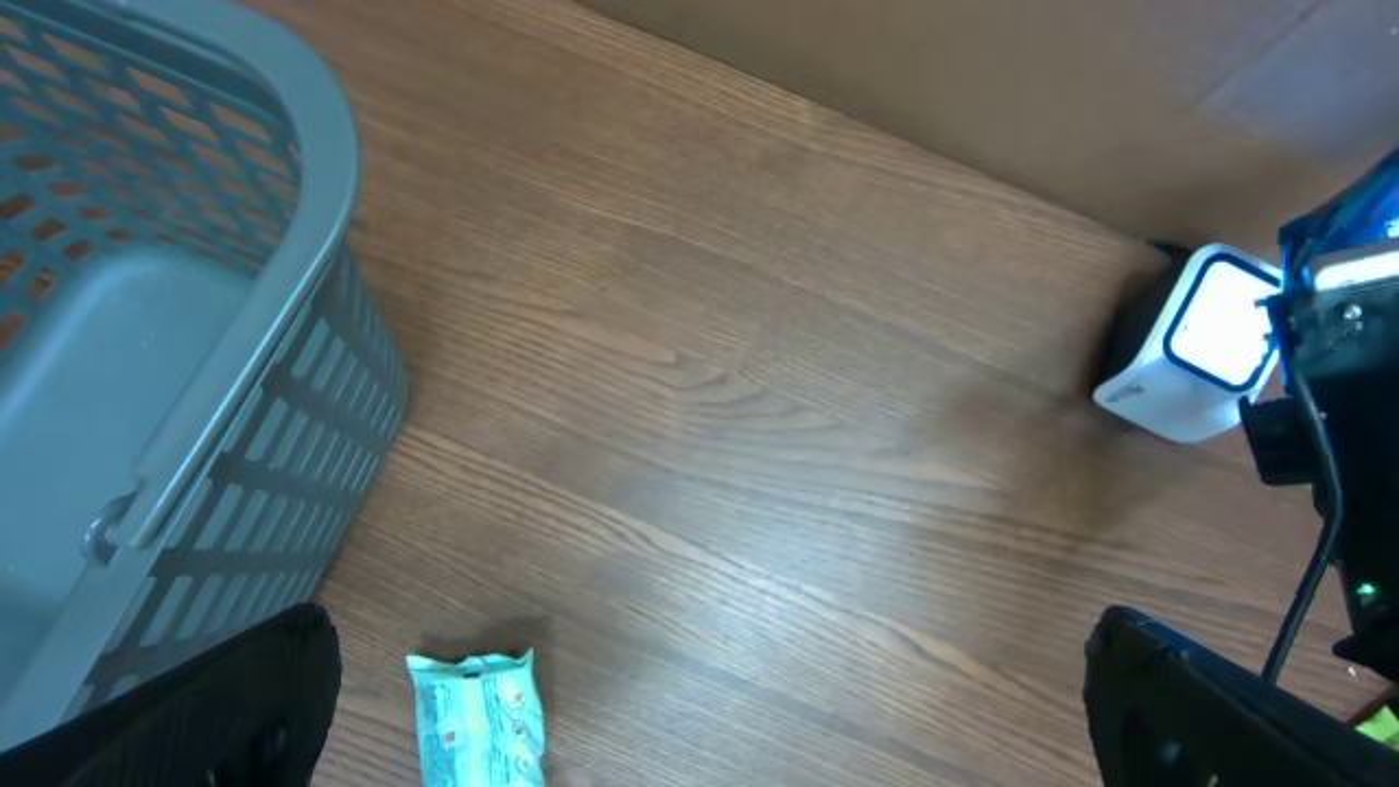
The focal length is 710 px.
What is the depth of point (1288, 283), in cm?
34.0
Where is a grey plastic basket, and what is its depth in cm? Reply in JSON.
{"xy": [154, 329], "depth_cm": 47.0}
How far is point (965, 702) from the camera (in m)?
0.478
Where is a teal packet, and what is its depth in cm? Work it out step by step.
Position in the image: (471, 722)
Endpoints: (417, 723), (543, 716)
Size in pixels = sqrt((543 - 417)**2 + (723 - 716)**2) = 126 px
True size ~ 7.4 cm
Depth = focal length * true size / size in pixels = 710 * 7.4 / 126 = 41.7 cm
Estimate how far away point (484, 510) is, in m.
0.472
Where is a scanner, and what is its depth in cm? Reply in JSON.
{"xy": [1201, 346], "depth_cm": 50.1}
